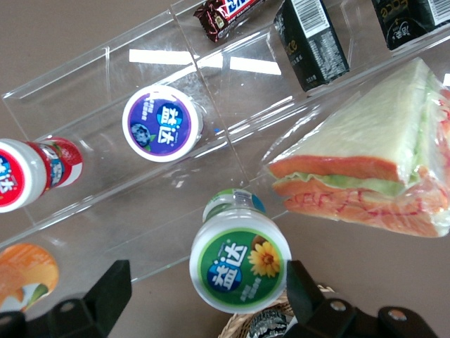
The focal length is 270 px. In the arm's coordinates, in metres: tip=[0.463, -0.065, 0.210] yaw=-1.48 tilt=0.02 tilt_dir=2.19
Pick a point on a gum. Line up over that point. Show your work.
Gum: pixel (240, 272)
Going straight down, the gripper lands at: (211, 262)
Gap right in the picture ≈ 0.016 m
Gap up in the picture ≈ 0.001 m
Picture right, in the arm's axes = (cos(yaw), sin(yaw)) = (cos(-1.48), sin(-1.48)) = (0.091, -0.996)
Picture up, in the arm's axes = (-sin(yaw), cos(yaw)) = (0.996, 0.091)
Move = gap right * picture right + gap up * picture up = 0.016 * (0.091, -0.996) + 0.001 * (0.996, 0.091) = (0.002, -0.016) m
Target = tip + move = (0.463, -0.065) + (0.002, -0.016) = (0.465, -0.081) m
Length of the move = sqrt(0.002^2 + (-0.016)^2) = 0.016 m
Lined up before the move (within 0.02 m)? 0.016 < 0.02, so yes
